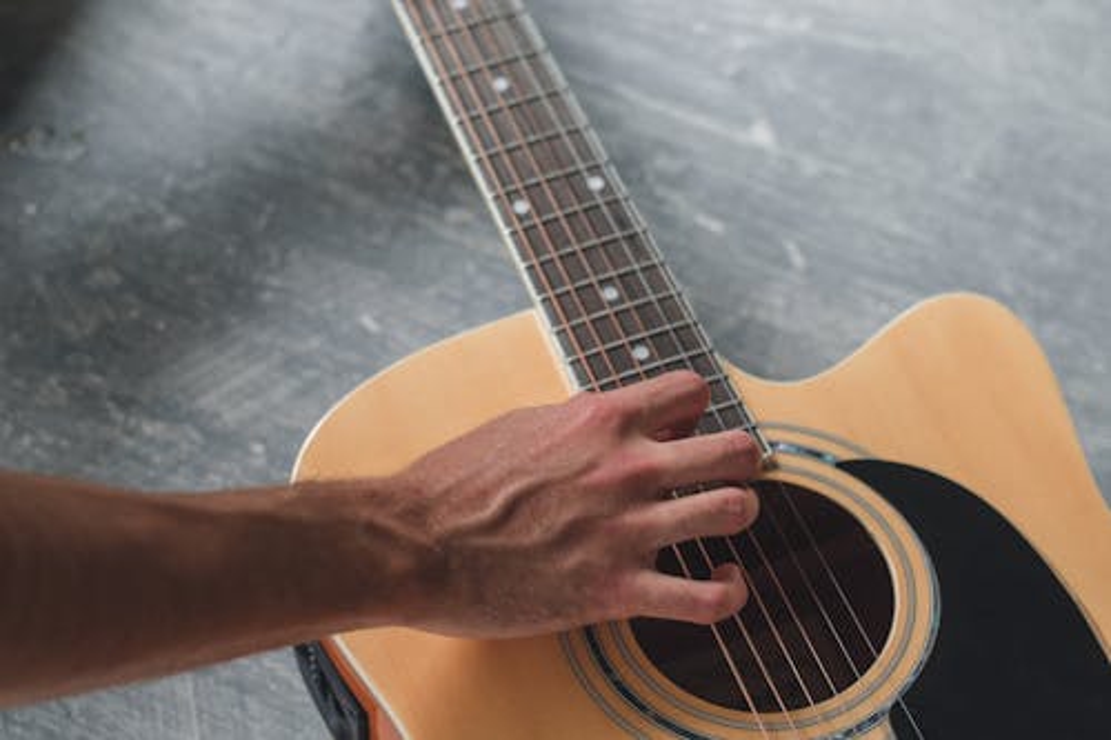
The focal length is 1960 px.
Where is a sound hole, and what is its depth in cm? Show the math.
Location: (783, 610)
Endpoints: (678, 685), (872, 541)
Span in the image = √((872 - 678)² + (685 - 541)²) = 242 px
Physical span ≈ 9.3 cm
Depth = focal length × physical span / span in the image = 1960 × 9.3 / 242 = 75.3 cm
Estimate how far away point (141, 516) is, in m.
0.672
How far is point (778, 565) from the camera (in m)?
0.767
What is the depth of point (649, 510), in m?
0.743
